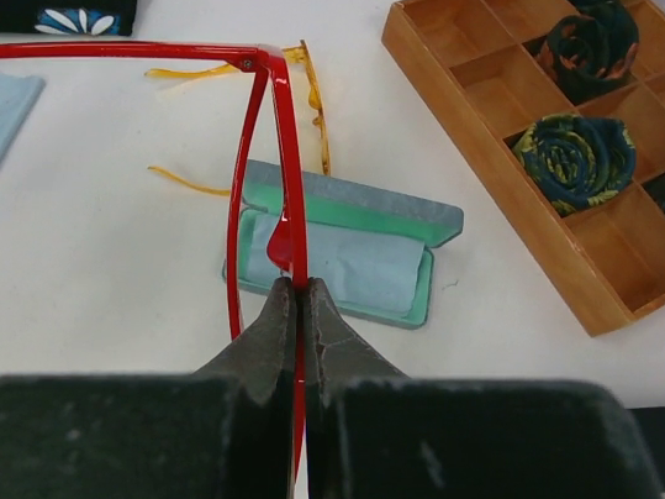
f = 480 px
**Using depth, how far is the spot at pixel (149,220) from the spot at pixel (365,121)?
1. 28.2 inches
2. 4.7 inches
3. 15.5 inches
4. 8.5 inches**
4

**28 inches — is the spot at pixel (20,297) closer than that to the camera?
1. Yes
2. No**
1

**The spot at pixel (429,166) vs the spot at pixel (545,203): how much deeper into the scene is the first?
1. 1.3 inches
2. 2.3 inches**
2

